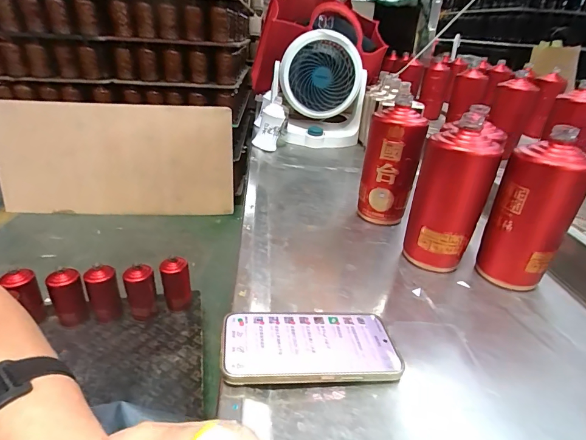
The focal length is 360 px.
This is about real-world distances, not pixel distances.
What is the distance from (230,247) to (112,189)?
778 mm

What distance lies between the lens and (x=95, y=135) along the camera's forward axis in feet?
5.914

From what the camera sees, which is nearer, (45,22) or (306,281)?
(306,281)

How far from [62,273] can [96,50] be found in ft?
3.607

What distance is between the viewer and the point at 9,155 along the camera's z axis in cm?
177.5

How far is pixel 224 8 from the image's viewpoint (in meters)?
1.546

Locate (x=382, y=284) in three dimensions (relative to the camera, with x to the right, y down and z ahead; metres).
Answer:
(0.109, 0.078, 0.440)

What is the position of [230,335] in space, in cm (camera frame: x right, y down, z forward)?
(-5.6, 10.3, 32.2)

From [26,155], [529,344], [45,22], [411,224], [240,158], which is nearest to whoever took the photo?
[529,344]

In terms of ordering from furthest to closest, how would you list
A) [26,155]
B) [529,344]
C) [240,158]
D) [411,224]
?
[240,158]
[26,155]
[411,224]
[529,344]

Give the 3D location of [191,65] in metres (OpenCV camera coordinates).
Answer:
(-0.465, -0.711, 1.669)

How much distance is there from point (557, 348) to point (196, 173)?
5.610 ft

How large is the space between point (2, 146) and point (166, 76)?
881 millimetres

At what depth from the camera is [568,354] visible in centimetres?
37.1

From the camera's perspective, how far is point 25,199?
182.3 centimetres

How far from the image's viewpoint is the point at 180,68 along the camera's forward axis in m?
1.664

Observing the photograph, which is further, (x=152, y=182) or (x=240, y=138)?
(x=240, y=138)

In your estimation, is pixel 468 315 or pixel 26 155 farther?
pixel 26 155

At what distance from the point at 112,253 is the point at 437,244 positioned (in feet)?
5.163

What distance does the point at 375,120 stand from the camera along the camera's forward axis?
531 millimetres

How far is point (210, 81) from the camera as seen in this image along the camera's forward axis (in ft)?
5.520

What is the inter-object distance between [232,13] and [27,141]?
3.843 ft

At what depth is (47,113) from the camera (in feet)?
5.742
